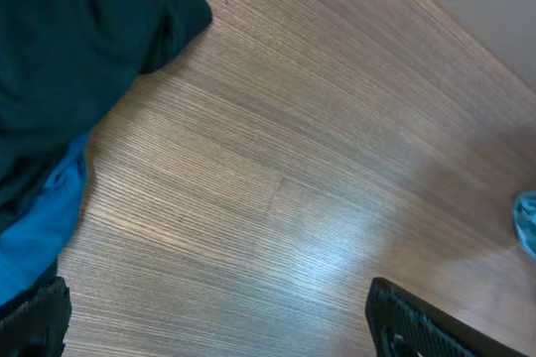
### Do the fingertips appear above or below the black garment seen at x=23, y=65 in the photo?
below

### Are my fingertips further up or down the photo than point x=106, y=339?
up

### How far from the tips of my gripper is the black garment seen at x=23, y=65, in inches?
7 in

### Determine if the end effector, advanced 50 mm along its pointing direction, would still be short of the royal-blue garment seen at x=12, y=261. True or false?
true

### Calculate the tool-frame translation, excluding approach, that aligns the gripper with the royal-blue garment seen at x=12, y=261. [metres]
0.13 m to the left and 0.07 m down

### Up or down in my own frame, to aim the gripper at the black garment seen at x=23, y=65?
up

